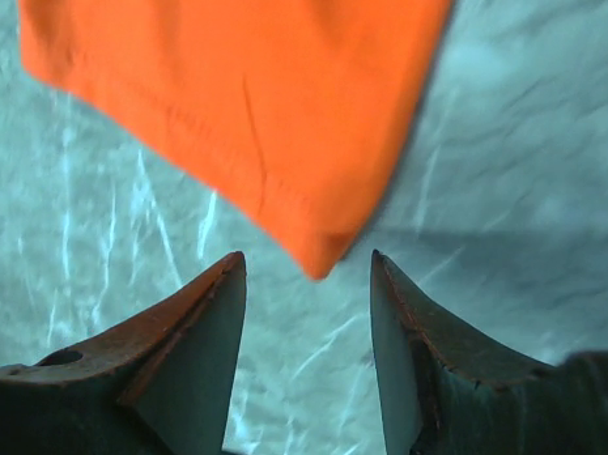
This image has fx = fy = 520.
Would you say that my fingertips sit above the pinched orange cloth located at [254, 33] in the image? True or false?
False
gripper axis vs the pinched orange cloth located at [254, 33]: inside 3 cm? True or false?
False
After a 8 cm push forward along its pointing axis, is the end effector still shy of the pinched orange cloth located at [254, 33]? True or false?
False
